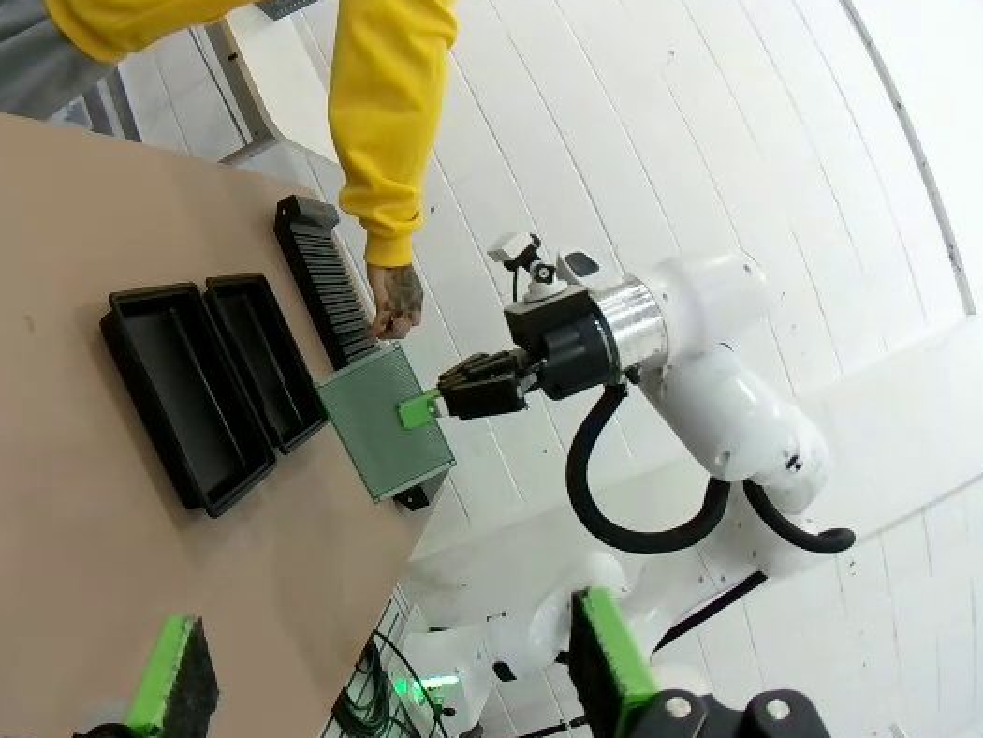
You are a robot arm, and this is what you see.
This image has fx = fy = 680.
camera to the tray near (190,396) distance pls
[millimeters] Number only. 573
